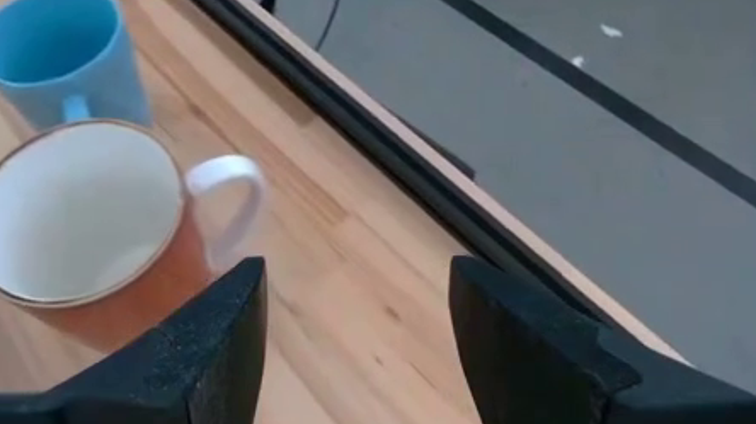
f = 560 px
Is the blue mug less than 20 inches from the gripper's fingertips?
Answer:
Yes
